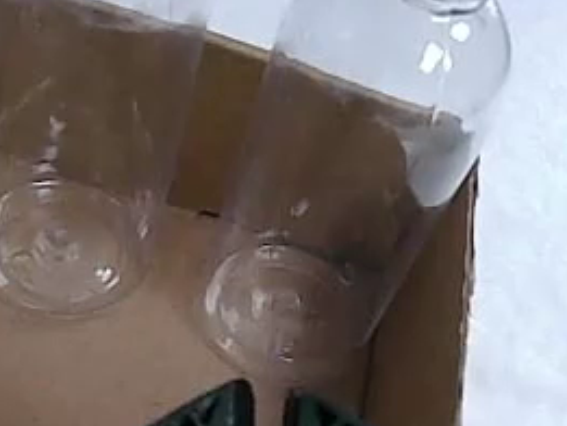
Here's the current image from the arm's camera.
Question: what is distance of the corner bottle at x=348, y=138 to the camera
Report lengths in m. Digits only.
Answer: 0.179

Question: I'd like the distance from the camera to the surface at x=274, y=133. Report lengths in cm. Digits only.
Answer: 19.1

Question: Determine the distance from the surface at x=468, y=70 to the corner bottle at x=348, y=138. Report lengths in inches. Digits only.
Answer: 1.0

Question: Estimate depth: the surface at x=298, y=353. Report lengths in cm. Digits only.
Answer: 22.8

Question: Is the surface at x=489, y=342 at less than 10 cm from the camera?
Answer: no

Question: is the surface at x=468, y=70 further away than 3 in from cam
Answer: yes

